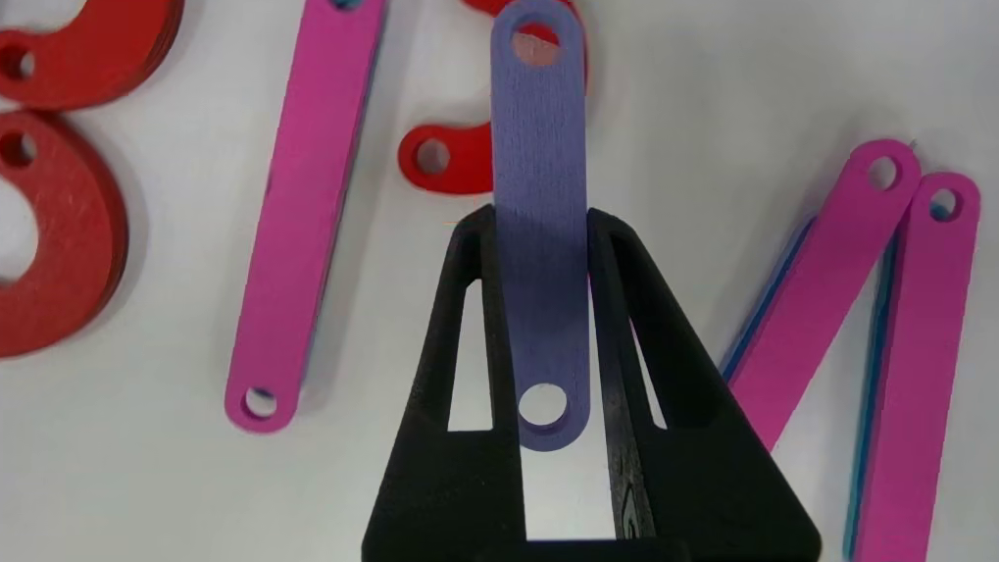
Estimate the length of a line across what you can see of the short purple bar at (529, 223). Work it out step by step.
True span ≈ 1.8 cm
Edge pixels: (496, 224), (586, 222)
Apparent span = √((586 − 496)² + (224 − 222)²) = 90 px
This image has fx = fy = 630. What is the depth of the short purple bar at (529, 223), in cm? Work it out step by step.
Distance = focal length × true span / apparent span = 630 × 1.8 / 90 = 12.6 cm
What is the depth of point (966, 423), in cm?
19.1
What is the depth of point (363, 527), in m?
0.190
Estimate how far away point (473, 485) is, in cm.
7.4
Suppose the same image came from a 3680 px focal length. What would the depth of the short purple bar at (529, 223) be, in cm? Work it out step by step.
Distance = focal length × true span / apparent span = 3680 × 1.8 / 90 = 73.6 cm
